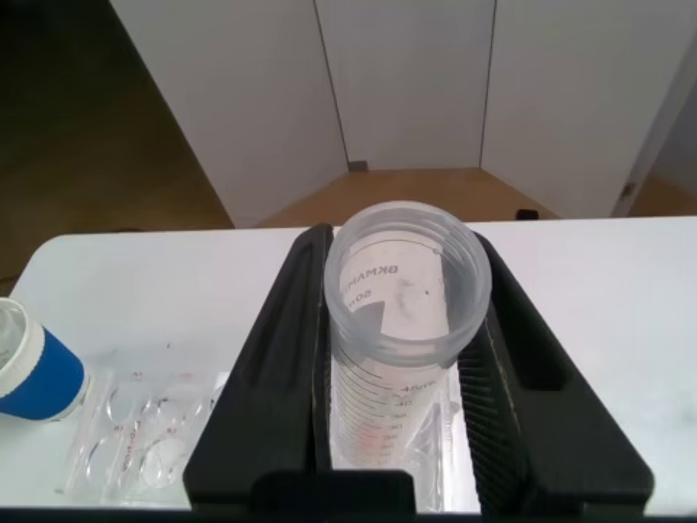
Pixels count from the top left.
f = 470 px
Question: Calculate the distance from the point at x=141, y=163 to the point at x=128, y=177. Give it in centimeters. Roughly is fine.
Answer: The Euclidean distance from the point at x=141, y=163 to the point at x=128, y=177 measures 8cm.

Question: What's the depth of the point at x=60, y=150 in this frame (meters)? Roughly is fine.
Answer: The point at x=60, y=150 lies at roughly 1.91m from the camera.

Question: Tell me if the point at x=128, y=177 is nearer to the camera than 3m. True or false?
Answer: true

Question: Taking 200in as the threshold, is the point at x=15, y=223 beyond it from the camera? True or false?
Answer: false

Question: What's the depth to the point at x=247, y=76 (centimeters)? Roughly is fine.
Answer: Seen from the camera, the point at x=247, y=76 lies at a depth of 110cm.

